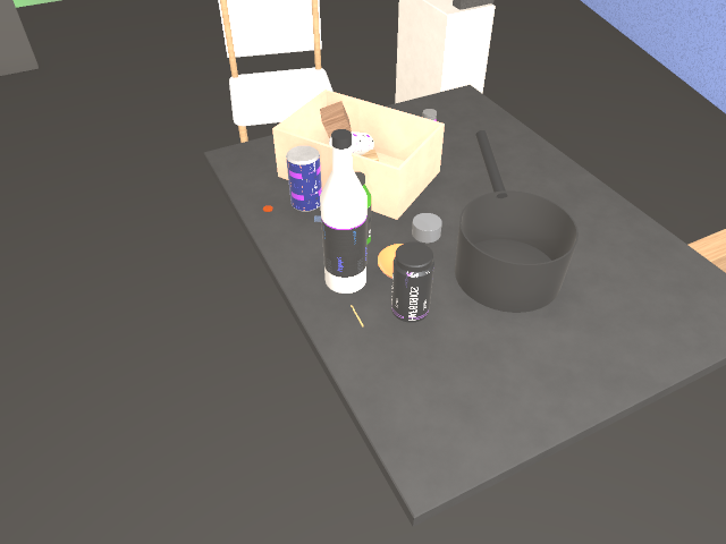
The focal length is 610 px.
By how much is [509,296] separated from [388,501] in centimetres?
99.9

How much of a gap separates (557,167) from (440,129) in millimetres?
301

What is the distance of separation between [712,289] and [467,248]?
46.2cm

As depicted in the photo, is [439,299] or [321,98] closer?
[439,299]

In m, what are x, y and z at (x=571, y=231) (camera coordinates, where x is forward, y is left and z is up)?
(1.056, -0.362, 0.070)

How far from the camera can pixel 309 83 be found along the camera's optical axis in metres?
2.692

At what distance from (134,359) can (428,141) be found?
4.741 feet

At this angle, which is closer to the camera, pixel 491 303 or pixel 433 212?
pixel 491 303

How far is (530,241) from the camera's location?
1.166 meters

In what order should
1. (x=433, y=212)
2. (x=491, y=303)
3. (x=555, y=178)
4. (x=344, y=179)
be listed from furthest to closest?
(x=555, y=178)
(x=433, y=212)
(x=491, y=303)
(x=344, y=179)

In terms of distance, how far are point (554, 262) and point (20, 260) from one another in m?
2.338

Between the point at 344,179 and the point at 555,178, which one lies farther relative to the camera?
the point at 555,178

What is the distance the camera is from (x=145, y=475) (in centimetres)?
183.8

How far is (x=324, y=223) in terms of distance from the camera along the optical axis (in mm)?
992

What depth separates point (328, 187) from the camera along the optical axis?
37.56 inches

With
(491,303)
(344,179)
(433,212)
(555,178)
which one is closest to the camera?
(344,179)

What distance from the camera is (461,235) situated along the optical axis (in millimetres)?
1036

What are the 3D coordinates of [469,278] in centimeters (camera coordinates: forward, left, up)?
(105.3, -18.4, -1.1)

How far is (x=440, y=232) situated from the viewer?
1.190 meters

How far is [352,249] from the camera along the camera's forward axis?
3.329 ft

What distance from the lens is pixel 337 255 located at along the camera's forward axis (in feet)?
3.355

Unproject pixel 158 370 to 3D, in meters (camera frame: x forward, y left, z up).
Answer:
(2.124, 0.717, -0.343)

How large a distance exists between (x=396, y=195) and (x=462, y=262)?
0.721ft
